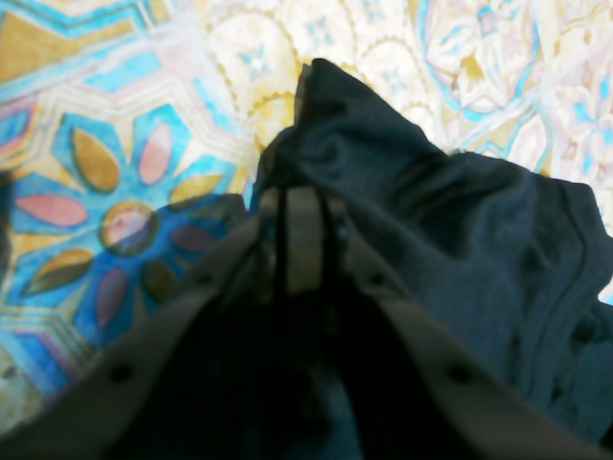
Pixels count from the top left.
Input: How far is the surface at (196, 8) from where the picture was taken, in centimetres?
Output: 12.6 cm
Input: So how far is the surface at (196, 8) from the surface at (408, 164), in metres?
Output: 0.095 m
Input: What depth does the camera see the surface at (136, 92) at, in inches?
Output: 4.7 in
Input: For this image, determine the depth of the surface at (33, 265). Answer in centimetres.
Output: 11.1 cm
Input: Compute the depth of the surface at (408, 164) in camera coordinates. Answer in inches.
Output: 6.6 in
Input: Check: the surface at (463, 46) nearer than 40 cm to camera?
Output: yes
